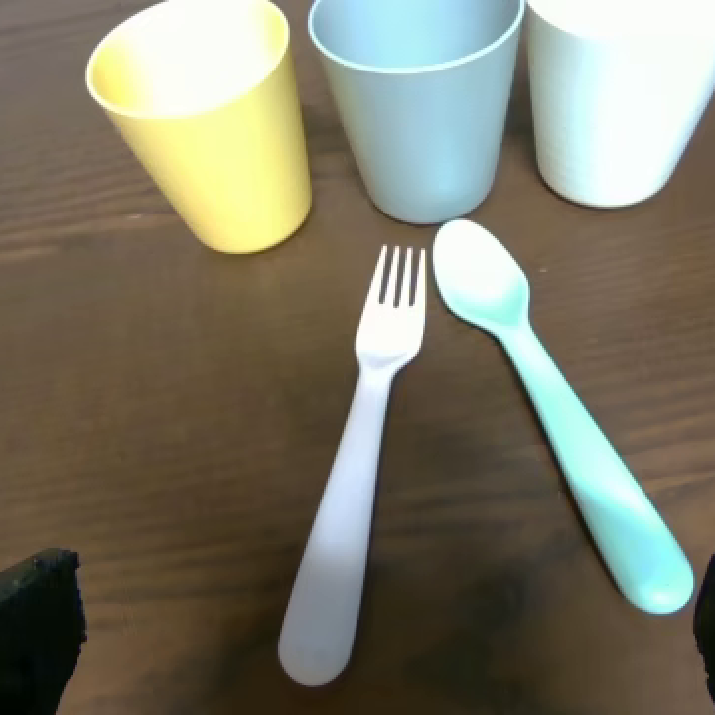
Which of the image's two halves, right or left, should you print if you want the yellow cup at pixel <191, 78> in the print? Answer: left
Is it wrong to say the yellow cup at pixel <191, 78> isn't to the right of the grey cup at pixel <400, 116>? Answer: no
